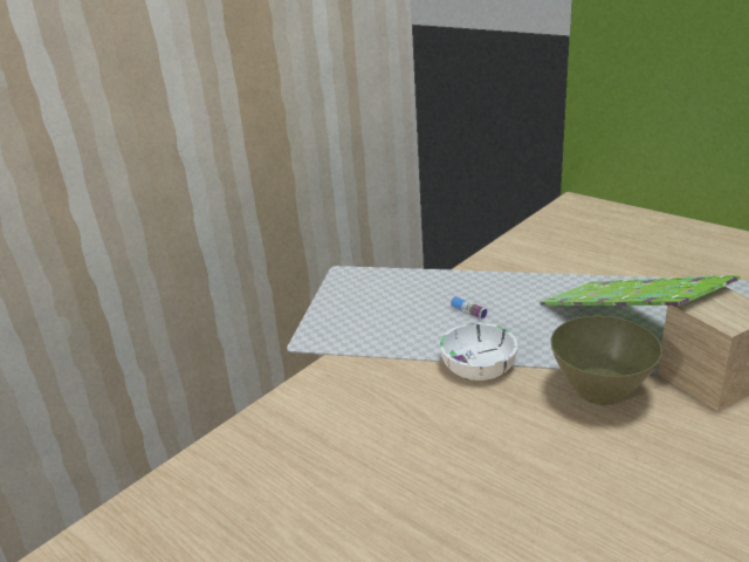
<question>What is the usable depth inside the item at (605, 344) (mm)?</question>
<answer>52 millimetres.</answer>
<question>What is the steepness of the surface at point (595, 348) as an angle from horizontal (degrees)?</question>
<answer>61°.</answer>
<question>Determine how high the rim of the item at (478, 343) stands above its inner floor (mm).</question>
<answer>24 millimetres.</answer>
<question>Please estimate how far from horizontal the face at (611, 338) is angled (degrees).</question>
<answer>64°.</answer>
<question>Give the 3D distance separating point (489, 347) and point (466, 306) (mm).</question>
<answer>84 millimetres.</answer>
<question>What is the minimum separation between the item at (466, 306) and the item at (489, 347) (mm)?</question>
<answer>47 millimetres.</answer>
